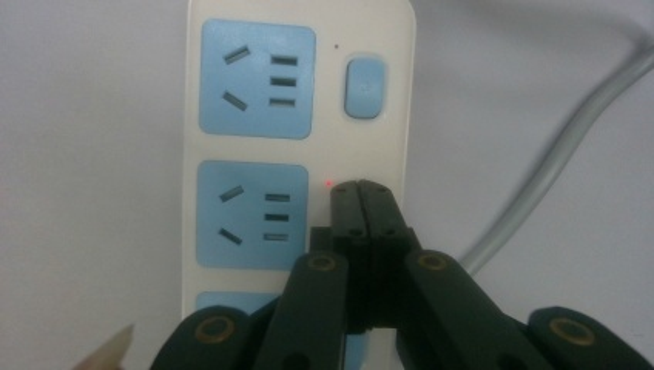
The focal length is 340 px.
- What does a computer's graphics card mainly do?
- It produces the images that are shown on the screen.
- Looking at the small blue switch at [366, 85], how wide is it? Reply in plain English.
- About 1.2 centimeters.
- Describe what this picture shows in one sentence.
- A black robotic gripper is reaching over a white power strip with blue socket panels, which lies on a pale surface beside a grey cable.
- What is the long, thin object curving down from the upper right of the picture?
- It is a grey cable.
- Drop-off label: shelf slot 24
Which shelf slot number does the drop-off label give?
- The label gives shelf slot 24.
